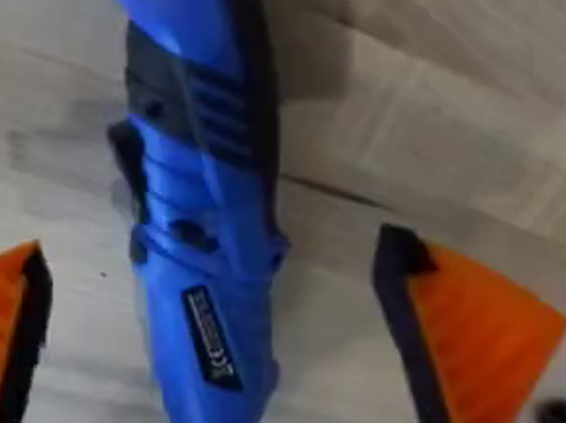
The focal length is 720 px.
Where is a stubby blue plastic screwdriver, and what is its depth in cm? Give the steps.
Position in the image: (196, 204)
Opposite edges: (133, 207), (275, 197)
Size in pixels = √((275 - 133)² + (207 - 197)²) = 142 px
True size ≈ 4.9 cm
Distance = focal length × true size / size in pixels = 720 × 4.9 / 142 = 24.8 cm
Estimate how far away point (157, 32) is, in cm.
21.5
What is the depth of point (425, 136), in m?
0.276
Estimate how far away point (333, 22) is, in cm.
25.2
